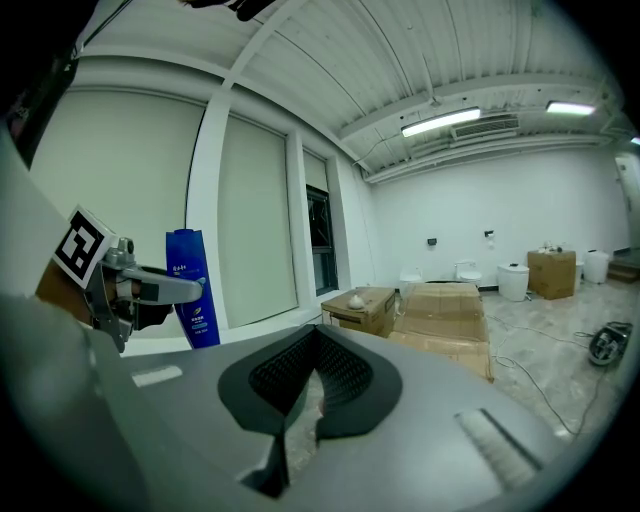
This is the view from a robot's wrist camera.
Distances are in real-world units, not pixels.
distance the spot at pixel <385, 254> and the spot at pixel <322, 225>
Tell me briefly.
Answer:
roughly 1.61 metres
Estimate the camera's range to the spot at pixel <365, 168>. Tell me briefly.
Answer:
Somewhere near 2.71 metres.
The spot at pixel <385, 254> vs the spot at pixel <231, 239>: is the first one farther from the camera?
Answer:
Yes.
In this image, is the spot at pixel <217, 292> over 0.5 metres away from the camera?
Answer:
Yes.
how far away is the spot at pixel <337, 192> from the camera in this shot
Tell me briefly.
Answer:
2.15 metres or so.
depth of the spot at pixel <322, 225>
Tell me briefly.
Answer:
2.31 metres from the camera.
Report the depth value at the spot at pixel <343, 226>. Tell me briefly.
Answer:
Roughly 2.11 metres from the viewpoint.
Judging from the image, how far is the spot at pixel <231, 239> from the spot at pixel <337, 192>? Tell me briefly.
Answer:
Around 1.63 metres, point to point.
